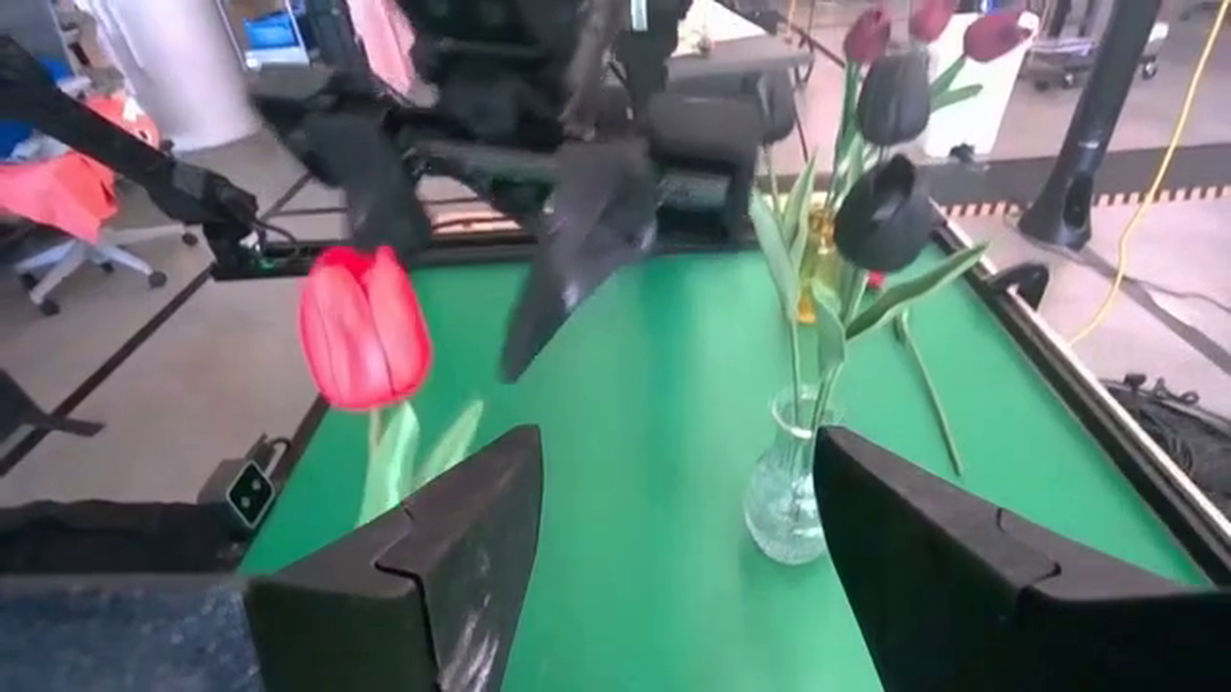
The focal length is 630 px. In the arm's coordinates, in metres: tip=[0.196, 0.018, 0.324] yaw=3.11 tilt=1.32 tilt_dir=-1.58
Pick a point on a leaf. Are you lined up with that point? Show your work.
Leaf: at (926, 285)
Going straight down, the gripper lands: below the image
Error right in the image: about 0.117 m
Error up in the image: about 0.164 m
Image right, in the arm's axes = (cos(yaw), sin(yaw)) = (cos(3.11), sin(3.11)) = (-1.000, 0.032)
Image up, in the arm's axes = (-sin(yaw), cos(yaw)) = (-0.032, -1.000)
Move = error right * image right + error up * image up = 0.117 * (-1.000, 0.032) + 0.164 * (-0.032, -1.000) = (-0.122, -0.160) m
New position = tip + move = (0.196, 0.018) + (-0.122, -0.160) = (0.074, -0.142) m
Length of the move = sqrt((-0.122)^2 + (-0.160)^2) = 0.201 m
Lined up (within 0.02 m)? 0.201 >= 0.02, so no
